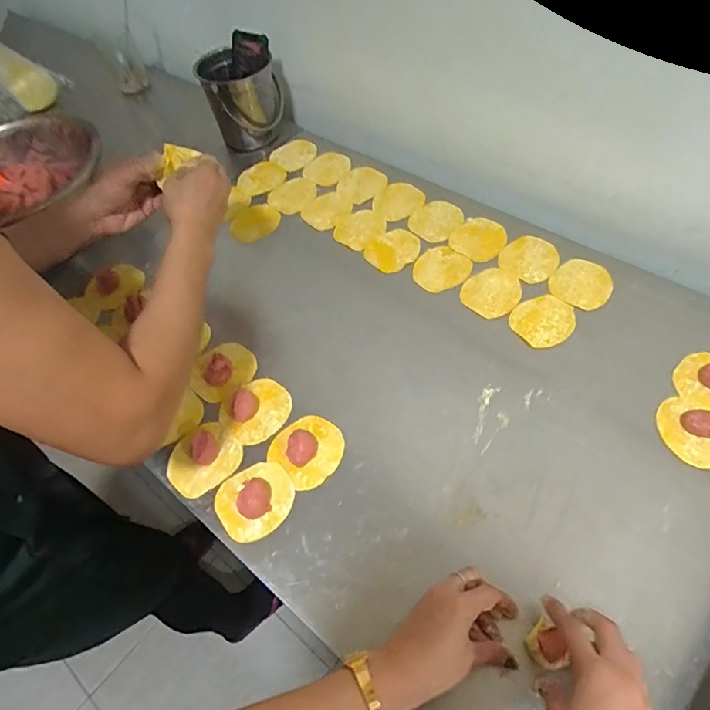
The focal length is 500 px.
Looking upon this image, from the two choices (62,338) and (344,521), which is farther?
(344,521)

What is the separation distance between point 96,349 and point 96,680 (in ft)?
3.648

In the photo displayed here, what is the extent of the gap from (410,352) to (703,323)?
356mm

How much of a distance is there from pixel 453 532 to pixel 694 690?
228mm

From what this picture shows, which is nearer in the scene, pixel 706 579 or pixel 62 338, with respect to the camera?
pixel 62 338

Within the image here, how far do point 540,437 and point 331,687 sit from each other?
0.327 meters

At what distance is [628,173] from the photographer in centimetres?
65.9

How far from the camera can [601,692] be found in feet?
1.148

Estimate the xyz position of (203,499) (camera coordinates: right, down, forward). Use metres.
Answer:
(-0.167, 0.159, 0.549)

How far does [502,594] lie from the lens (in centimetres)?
44.0

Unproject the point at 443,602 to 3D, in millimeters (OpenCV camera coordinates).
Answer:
(75, 210, 424)

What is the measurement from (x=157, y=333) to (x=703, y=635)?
0.557m

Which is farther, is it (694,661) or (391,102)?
(391,102)

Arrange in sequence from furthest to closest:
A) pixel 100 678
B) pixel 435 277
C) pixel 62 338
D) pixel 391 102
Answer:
pixel 100 678 → pixel 391 102 → pixel 435 277 → pixel 62 338

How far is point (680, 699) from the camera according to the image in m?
0.415

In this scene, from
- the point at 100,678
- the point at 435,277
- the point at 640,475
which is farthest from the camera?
the point at 100,678

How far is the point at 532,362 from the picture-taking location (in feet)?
1.995

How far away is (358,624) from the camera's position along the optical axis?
18.48 inches

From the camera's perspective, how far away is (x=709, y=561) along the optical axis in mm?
473

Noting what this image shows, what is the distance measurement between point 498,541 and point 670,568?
15.6 cm

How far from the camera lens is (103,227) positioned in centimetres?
60.4

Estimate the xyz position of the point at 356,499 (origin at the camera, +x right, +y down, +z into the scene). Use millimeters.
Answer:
(2, 155, 536)

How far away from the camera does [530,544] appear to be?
0.493m
